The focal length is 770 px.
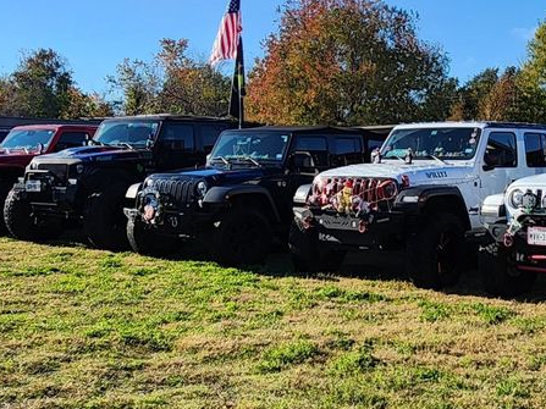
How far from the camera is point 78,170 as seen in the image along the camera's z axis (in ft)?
35.5

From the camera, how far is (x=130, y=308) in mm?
7076

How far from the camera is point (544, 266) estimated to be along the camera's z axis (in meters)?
6.48

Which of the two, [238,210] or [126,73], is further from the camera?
[126,73]

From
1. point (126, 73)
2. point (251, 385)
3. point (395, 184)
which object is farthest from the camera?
point (126, 73)

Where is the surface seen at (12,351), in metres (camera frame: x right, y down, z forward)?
(-1.80, 1.02, 5.70)

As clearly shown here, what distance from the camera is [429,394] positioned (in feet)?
14.5

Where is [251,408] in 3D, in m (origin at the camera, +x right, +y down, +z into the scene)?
(-0.11, 1.12, 4.29)

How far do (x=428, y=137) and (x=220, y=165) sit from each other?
2770 millimetres

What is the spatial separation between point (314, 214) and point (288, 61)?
22.0 m

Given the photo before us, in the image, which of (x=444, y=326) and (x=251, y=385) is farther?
(x=444, y=326)

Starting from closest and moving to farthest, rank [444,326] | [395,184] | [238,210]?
[444,326]
[395,184]
[238,210]

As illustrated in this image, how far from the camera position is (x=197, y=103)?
149 feet

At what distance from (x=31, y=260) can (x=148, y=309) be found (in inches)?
135

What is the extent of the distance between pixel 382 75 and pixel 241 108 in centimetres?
1467

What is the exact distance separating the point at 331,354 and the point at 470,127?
4.14 m

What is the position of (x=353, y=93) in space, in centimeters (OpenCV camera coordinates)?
(310, -423, 2883)

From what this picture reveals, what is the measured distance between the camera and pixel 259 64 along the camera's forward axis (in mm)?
32286

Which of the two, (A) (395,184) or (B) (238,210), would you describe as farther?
(B) (238,210)

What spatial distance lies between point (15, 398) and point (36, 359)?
83 centimetres

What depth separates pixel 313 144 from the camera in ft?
32.7

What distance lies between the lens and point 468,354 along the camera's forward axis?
17.2 feet

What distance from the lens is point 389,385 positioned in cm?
463
